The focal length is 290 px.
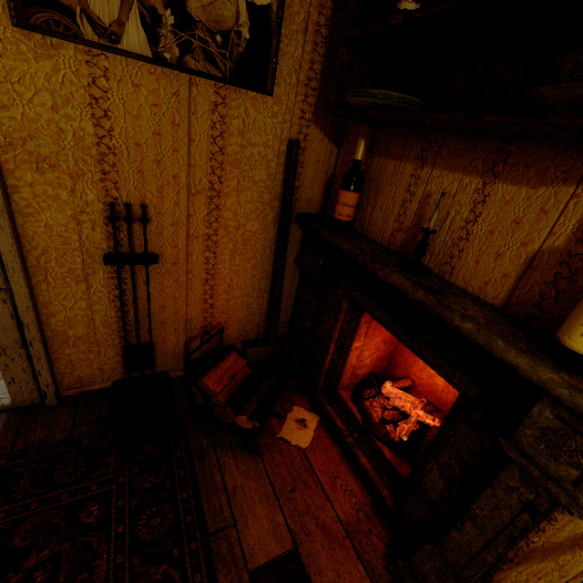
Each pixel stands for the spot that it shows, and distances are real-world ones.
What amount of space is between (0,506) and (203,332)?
1.18 meters

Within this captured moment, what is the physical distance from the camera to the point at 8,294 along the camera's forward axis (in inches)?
54.6

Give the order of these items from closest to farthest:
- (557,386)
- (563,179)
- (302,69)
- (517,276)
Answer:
(557,386)
(563,179)
(517,276)
(302,69)

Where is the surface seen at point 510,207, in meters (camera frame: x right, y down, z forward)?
(0.75, -0.29, 1.00)

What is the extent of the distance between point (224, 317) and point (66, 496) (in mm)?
1171

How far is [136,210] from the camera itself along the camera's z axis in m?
1.46

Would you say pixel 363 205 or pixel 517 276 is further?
pixel 363 205

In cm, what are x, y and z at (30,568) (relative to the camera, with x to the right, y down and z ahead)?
(-100, 107, 112)

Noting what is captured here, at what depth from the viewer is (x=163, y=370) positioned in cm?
201

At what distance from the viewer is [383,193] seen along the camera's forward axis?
4.90ft

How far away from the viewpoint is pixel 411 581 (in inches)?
48.6

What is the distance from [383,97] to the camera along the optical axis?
1104 mm

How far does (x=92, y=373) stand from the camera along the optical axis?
1.79 meters

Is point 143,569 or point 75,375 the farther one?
point 75,375

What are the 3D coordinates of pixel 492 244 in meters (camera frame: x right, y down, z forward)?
(0.73, -0.17, 1.05)

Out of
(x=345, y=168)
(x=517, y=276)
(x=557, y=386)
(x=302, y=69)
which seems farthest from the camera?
(x=345, y=168)

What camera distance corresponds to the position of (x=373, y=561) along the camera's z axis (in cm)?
134

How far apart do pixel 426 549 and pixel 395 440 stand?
588 mm

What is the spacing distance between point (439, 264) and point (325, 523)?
4.46 ft

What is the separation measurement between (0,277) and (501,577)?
243cm

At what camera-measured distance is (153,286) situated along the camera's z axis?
169 cm

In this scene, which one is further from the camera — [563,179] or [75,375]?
[75,375]

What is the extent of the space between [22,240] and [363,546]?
6.99ft
